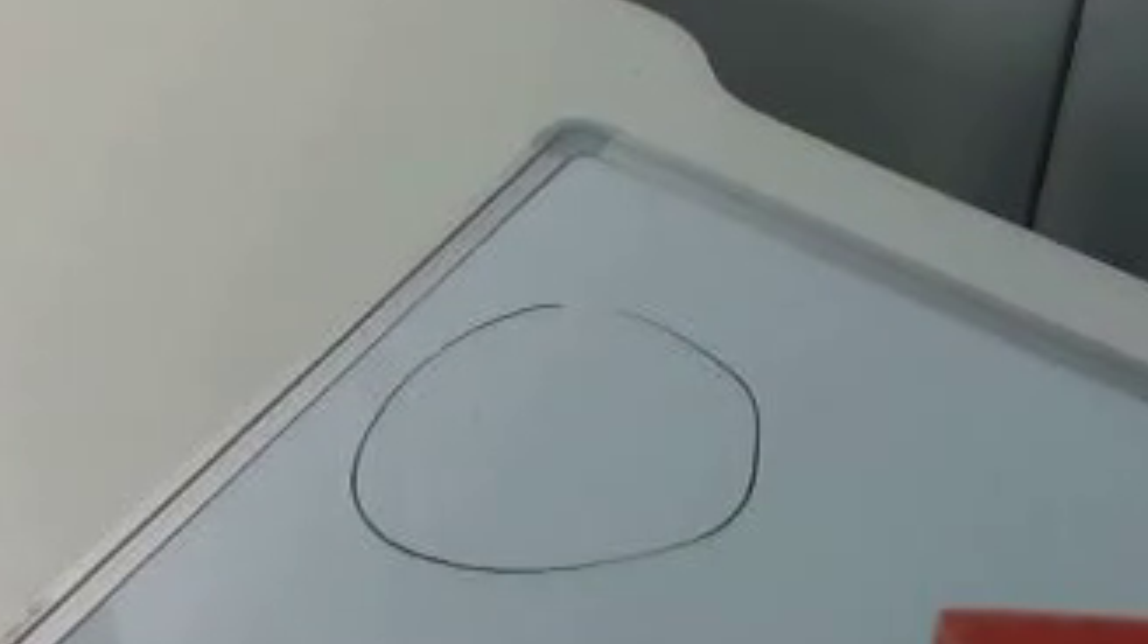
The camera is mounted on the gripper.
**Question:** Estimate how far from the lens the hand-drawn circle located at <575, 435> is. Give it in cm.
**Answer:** 71.2 centimeters

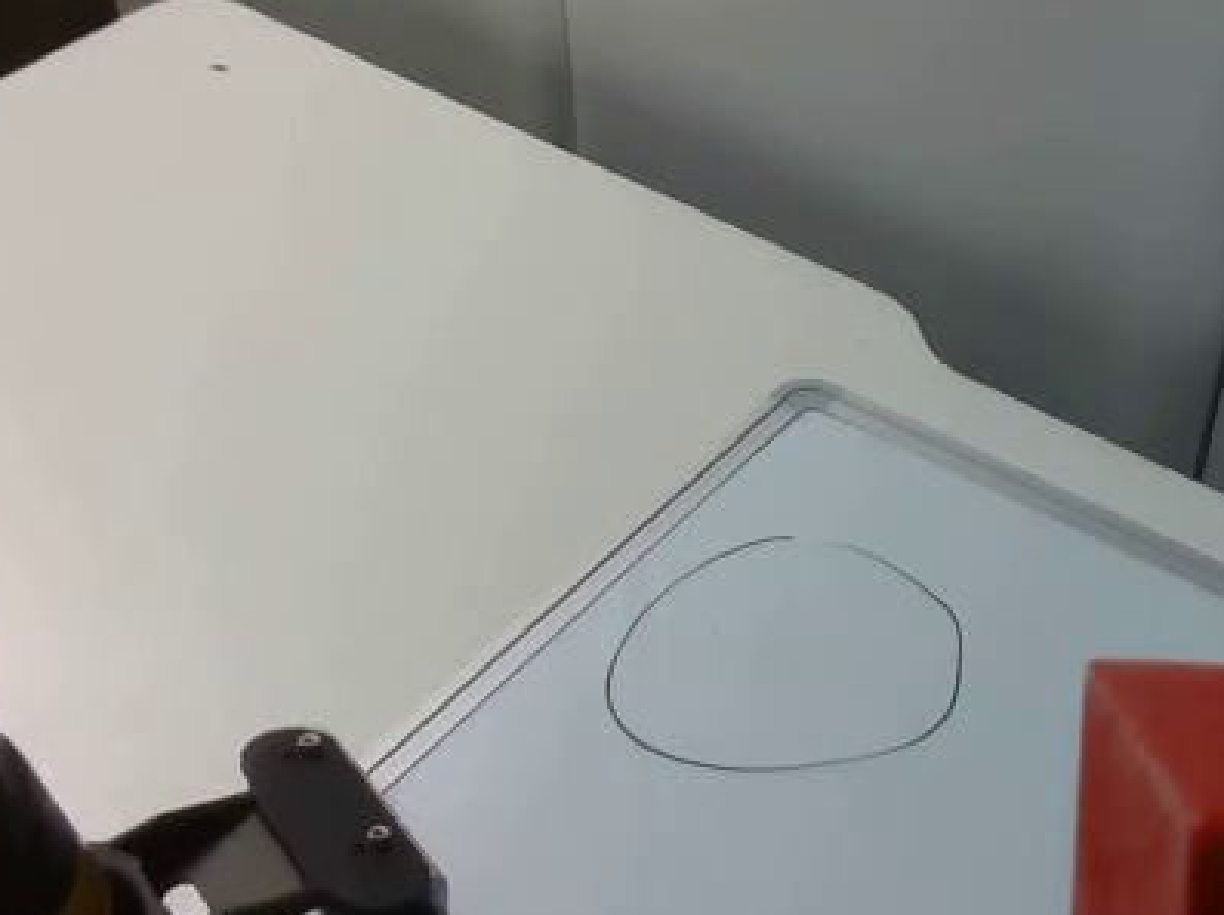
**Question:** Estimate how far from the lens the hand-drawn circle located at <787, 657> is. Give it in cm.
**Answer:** 71.9 centimeters

